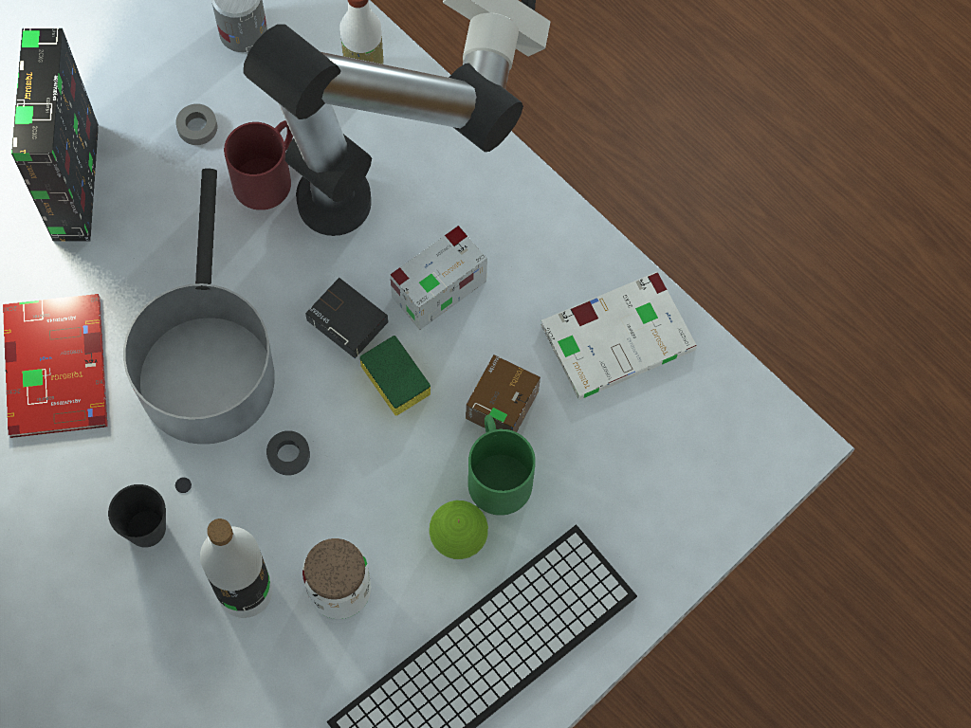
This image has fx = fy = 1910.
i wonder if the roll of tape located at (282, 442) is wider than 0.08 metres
no
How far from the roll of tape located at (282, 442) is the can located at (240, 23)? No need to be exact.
0.6 metres
